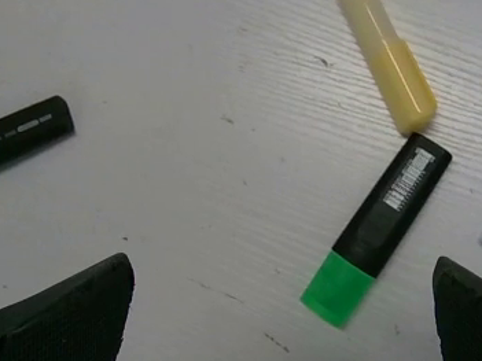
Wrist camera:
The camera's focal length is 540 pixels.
<question>Is the green cap at [338, 286] more than 0.043 metres in width? True or false?</question>
<answer>false</answer>
